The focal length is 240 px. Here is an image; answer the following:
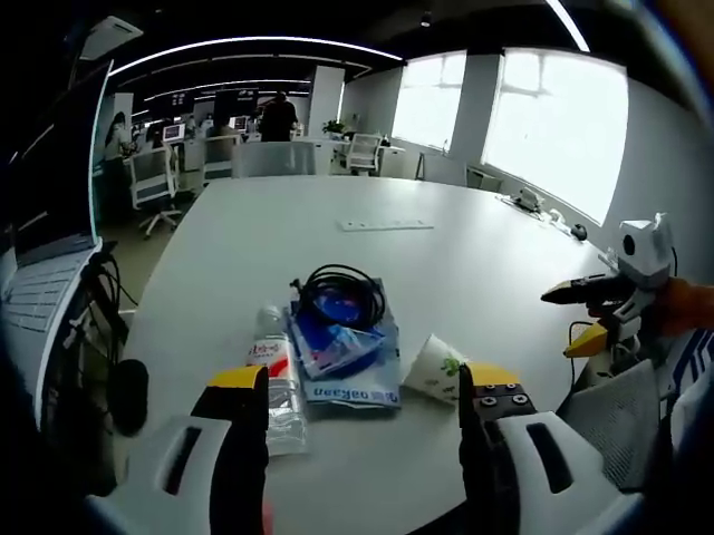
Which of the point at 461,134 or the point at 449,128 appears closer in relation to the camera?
the point at 461,134

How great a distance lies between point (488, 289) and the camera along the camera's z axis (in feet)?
1.49

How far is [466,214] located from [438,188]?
1.257 ft

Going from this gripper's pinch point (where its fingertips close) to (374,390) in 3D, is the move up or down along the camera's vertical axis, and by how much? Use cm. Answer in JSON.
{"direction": "down", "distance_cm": 8.7}

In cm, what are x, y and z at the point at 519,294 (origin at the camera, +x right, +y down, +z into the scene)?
(35.4, 6.6, 45.3)

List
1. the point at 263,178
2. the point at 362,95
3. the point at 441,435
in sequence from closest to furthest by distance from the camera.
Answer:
the point at 441,435
the point at 263,178
the point at 362,95

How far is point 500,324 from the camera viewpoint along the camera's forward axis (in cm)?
36.4

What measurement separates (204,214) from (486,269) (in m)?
0.79

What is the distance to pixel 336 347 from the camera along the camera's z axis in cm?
23.9

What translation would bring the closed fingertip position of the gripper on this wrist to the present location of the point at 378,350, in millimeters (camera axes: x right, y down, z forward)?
(20, 54, 154)

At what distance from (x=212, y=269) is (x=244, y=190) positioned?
20.46 inches

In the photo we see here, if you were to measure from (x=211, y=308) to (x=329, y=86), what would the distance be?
6164mm

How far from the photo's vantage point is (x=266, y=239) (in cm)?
49.5

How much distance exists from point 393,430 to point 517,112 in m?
3.25

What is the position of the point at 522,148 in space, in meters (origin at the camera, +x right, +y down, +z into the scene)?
(1.859, -1.377, 2.057)

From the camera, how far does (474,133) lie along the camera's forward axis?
2.52 metres

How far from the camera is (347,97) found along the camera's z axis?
228.19 inches

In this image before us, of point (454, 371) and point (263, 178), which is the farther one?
point (263, 178)

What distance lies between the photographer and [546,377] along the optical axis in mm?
265

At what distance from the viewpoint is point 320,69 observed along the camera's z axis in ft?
13.69

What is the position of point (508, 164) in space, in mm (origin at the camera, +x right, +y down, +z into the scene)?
(1756, -1241, 2299)

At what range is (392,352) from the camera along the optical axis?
0.928ft

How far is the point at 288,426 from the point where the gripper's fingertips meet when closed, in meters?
0.13

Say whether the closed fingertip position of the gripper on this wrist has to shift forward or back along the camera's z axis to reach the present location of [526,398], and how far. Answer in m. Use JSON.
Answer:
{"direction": "back", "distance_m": 0.068}

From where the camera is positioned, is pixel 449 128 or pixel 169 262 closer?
pixel 169 262

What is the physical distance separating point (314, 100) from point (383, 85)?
1.69 metres

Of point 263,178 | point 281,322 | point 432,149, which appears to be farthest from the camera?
point 432,149
